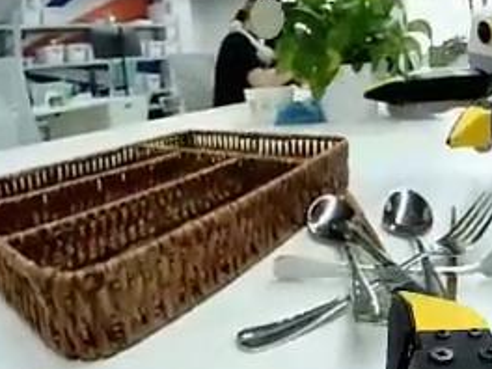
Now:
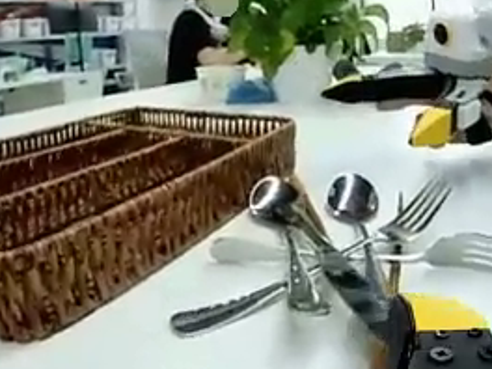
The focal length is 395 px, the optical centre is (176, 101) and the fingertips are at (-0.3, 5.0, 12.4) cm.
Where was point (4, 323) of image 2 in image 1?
[70, 341]
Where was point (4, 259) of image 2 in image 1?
[74, 279]
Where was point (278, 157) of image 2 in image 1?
[333, 176]
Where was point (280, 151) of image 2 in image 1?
[334, 170]
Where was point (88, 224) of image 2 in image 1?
[156, 243]
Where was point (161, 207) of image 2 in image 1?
[224, 227]
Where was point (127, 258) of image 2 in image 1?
[192, 276]
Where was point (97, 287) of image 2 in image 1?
[163, 306]
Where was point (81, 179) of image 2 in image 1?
[141, 201]
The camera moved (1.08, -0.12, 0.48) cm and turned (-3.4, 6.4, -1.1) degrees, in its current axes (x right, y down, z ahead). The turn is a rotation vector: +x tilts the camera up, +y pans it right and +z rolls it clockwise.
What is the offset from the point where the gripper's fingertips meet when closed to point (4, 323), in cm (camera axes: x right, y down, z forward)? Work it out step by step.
Same point in image 1: (70, 341)
Lens distortion: too large to triangulate
Depth by eye ~ 15.1 cm
Right of the camera ~ -8.0 cm
Down from the camera ~ 10.4 cm
From the fingertips = (right, down, depth) - fingertips = (-8.0, 10.4, 15.1) - (-0.3, 5.0, 12.4) = (-7.7, 5.4, 2.7) cm
Between the fingers? no
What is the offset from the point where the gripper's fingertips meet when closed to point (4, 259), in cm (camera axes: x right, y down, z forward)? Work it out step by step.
Same point in image 1: (74, 279)
Lens distortion: too large to triangulate
Depth by eye ~ 15.1 cm
Right of the camera ~ -7.5 cm
Down from the camera ~ 6.9 cm
From the fingertips = (right, down, depth) - fingertips = (-7.5, 6.9, 15.1) - (-0.3, 5.0, 12.4) = (-7.2, 1.9, 2.7) cm
Between the fingers? no
